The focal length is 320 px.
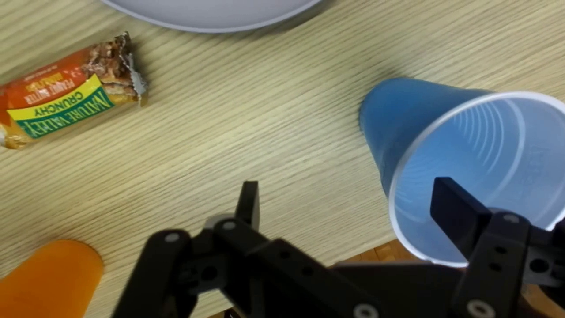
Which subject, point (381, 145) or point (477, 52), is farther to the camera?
point (477, 52)

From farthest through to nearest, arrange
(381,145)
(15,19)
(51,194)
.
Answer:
(51,194) → (15,19) → (381,145)

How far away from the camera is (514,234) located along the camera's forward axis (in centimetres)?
10.5

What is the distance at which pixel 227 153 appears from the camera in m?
0.258

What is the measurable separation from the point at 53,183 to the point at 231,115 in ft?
0.514

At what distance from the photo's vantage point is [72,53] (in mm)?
212

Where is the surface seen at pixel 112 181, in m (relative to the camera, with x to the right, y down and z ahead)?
(-0.140, 0.018, 0.263)

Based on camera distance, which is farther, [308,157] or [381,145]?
[308,157]

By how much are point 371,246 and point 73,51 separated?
0.285 metres

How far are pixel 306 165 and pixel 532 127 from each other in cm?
15.0

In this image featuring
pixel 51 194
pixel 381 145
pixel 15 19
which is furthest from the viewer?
pixel 51 194

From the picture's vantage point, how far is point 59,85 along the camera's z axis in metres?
0.208

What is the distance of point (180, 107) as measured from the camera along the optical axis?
9.49 inches

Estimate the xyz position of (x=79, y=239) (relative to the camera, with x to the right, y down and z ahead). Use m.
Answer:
(-0.180, 0.070, 0.284)

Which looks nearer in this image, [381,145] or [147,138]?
[381,145]

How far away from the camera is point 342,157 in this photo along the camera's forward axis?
0.265 meters

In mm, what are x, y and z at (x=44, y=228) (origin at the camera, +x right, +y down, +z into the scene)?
(-206, 59, 278)

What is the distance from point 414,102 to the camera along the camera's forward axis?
6.59 inches

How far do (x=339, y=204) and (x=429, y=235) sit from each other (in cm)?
11.4

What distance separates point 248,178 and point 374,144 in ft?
0.381

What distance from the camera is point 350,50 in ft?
0.755

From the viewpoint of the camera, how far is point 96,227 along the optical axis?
280 mm
